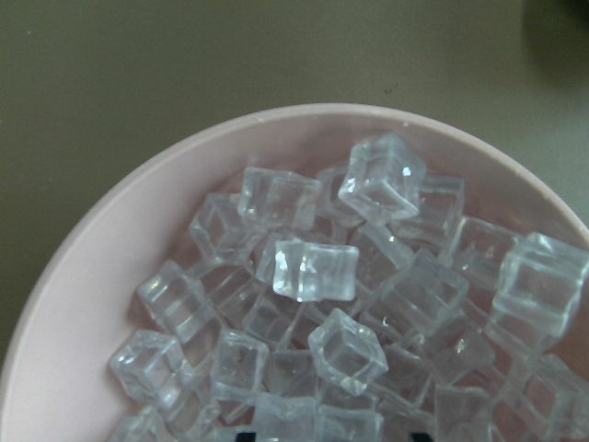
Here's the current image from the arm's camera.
range to point x=169, y=75: 0.236 m
the ice at x=313, y=272 depth value: 0.161 m
range delta point x=516, y=117 minus point x=80, y=308: 0.105 m
